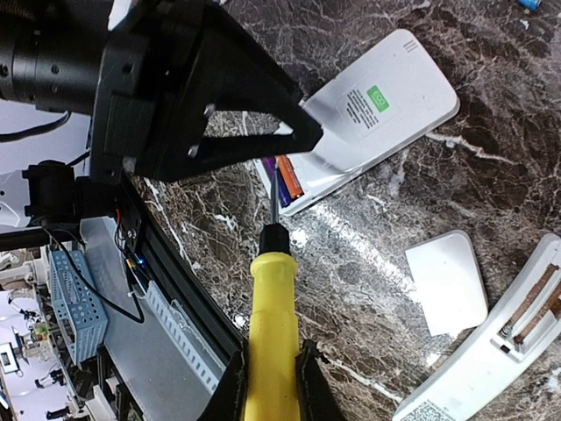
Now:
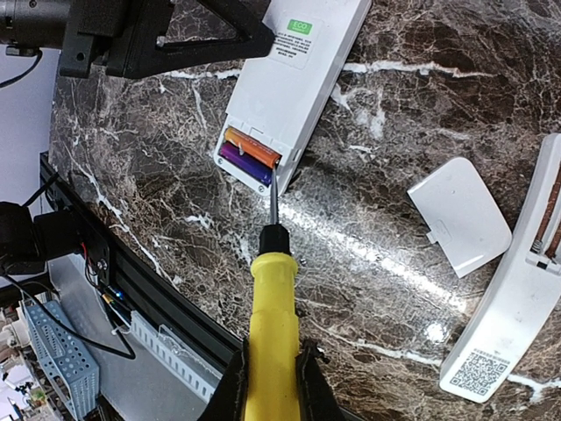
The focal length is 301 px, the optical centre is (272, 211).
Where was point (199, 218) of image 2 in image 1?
[226, 219]
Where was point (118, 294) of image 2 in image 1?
[141, 261]
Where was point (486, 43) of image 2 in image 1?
[516, 129]
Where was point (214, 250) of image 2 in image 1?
[233, 250]
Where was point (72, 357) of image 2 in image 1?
[84, 306]
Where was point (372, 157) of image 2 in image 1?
[384, 210]
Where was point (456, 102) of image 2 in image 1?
[472, 180]
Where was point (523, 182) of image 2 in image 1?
[514, 269]
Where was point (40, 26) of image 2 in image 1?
moved
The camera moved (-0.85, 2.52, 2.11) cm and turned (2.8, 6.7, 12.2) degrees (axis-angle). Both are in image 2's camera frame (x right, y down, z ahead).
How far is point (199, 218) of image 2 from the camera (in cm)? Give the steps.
Same point in image 1: (226, 219)
Lens distortion: small
Corrected for the turn = (226, 219) rotated by (-2.8, -6.7, -12.2) degrees = (194, 248)
Disparity in y = 248 - 218 = 30 px
Pixels from centre = 248 - 211 = 37 px
Depth = (focal length · move down - pixels from centre · move ahead) / disparity = (301 · 2.52 - 37 · 2.11) / 30 = (758.52 - 78.07) / 30 = 680.45 / 30 = 22.7 cm
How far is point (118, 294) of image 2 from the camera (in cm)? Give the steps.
Same point in image 1: (141, 261)
Lens distortion: too large to triangulate
Depth by eye ≈ 34.1 cm
